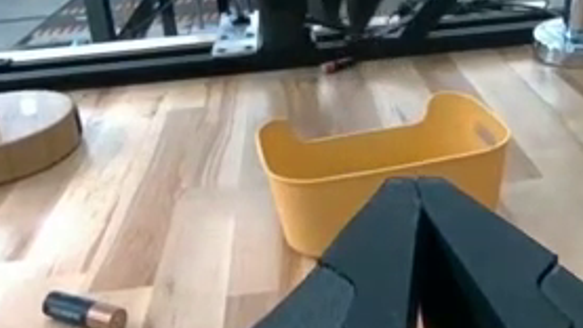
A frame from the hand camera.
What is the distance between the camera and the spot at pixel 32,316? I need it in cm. Estimated at 41.2 cm.
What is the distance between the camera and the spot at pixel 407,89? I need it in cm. Estimated at 65.2 cm.
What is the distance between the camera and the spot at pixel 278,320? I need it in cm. Estimated at 6.4 cm.
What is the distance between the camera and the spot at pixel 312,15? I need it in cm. Estimated at 77.5 cm.
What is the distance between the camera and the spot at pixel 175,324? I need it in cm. Estimated at 38.9 cm.
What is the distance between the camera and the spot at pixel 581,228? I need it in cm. Estimated at 41.5 cm.
